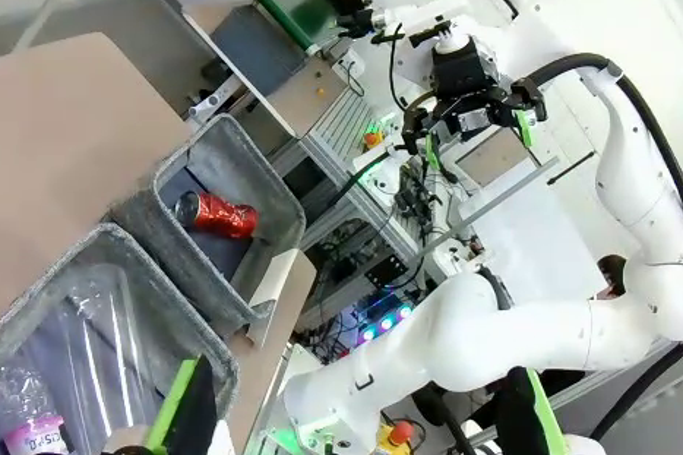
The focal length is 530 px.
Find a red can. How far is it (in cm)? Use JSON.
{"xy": [214, 214], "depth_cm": 75.1}
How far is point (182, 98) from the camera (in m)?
2.79
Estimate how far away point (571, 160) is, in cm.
281.3
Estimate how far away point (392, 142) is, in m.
2.04
